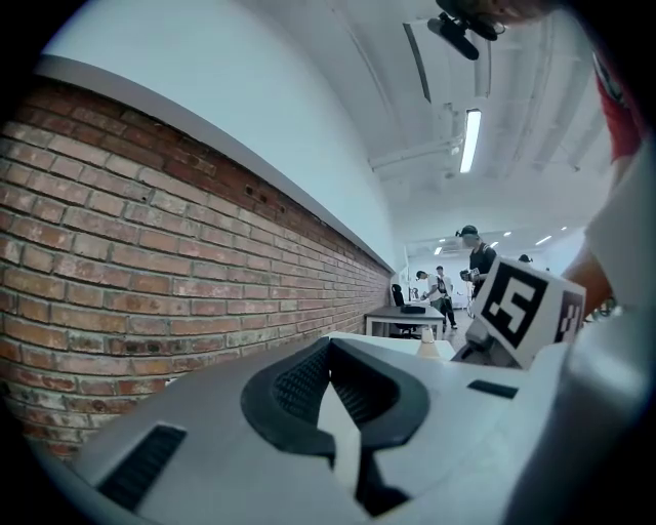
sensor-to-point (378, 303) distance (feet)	7.3
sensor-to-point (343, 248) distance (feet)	4.3
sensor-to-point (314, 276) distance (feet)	3.0
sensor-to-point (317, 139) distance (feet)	2.7
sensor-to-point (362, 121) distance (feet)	5.5
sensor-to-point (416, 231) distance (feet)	10.5
